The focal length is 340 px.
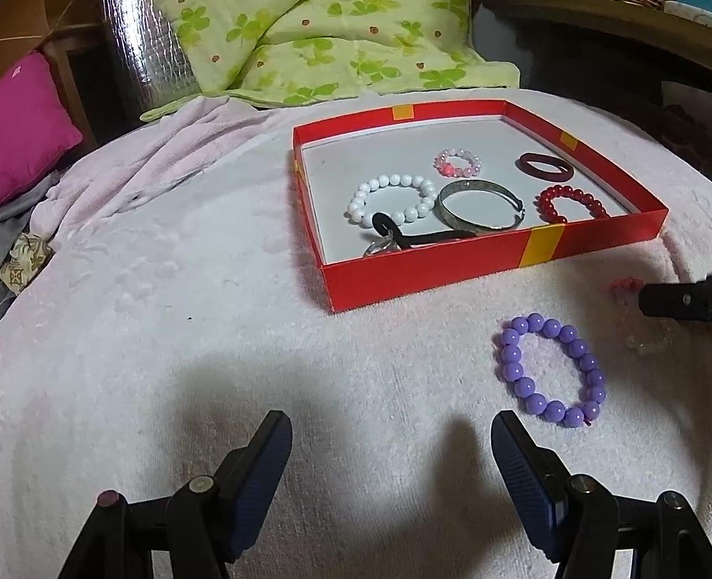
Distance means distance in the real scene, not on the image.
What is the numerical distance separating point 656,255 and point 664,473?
0.167 metres

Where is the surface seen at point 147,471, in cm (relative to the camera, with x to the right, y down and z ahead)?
(-11.0, 8.8, 13.4)

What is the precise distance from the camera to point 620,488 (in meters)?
0.093

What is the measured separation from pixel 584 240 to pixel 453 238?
3.40 inches

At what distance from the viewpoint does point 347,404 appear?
0.487ft

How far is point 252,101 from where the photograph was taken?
1.868 ft

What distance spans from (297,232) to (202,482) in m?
0.201

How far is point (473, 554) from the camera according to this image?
0.307ft

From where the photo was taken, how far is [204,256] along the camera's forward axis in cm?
25.4

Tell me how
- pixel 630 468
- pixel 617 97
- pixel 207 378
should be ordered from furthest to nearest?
pixel 617 97 → pixel 207 378 → pixel 630 468

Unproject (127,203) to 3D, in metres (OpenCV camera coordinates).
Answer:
(-0.356, -0.141, 0.434)

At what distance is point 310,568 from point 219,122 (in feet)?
1.829

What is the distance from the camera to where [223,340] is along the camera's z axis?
0.190 metres

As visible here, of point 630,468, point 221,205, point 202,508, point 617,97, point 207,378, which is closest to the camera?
point 202,508

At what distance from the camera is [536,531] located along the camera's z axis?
0.060m

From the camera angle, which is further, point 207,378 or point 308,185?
point 308,185

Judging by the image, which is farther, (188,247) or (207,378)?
(188,247)

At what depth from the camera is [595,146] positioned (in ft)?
1.076

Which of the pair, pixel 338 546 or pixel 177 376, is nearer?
pixel 338 546

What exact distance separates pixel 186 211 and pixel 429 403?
0.301 metres

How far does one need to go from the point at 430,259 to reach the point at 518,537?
134 mm

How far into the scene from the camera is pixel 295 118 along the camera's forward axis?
503 mm

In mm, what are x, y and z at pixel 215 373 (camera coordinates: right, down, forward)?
(-78, 44, 174)
